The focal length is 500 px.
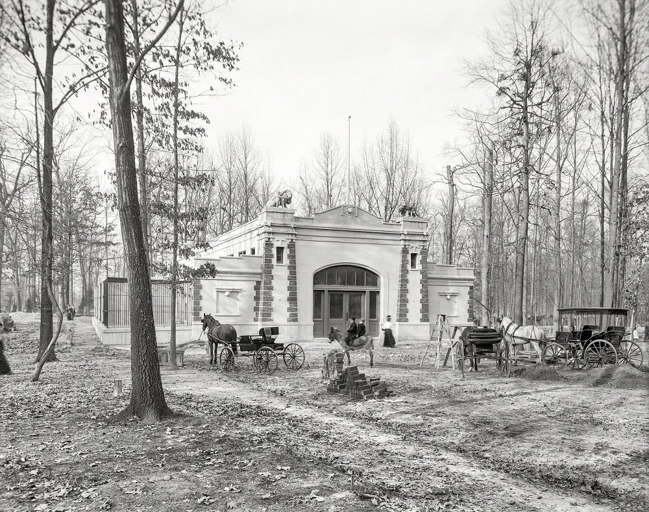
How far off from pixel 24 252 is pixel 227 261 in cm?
1893

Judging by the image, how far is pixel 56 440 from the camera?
713 cm

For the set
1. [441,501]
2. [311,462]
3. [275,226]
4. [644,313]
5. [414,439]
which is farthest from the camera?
[644,313]

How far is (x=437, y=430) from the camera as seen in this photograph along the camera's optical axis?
8.21 m

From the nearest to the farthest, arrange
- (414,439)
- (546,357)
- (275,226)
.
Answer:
(414,439), (546,357), (275,226)

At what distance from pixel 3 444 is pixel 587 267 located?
53365mm

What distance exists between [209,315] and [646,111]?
1465 centimetres

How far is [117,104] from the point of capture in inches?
332

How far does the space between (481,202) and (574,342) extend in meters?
27.6

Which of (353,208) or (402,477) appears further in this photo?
(353,208)

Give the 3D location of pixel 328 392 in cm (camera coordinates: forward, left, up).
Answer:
(1140, -10, -312)

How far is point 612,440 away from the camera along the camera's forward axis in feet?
24.8

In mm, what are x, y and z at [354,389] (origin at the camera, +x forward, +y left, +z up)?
(10938, -659, -2921)

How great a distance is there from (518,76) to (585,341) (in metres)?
11.3

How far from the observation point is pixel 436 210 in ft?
153

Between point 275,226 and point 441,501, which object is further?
point 275,226

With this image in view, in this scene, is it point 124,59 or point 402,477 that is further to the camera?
point 124,59

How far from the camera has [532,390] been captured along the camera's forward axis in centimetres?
1169

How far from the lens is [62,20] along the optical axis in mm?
12453

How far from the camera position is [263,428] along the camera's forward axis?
8242mm

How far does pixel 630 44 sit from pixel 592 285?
40609 millimetres

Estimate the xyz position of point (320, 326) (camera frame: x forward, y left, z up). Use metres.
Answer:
(25.78, 0.22, -3.64)

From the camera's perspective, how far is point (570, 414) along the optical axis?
9.23m
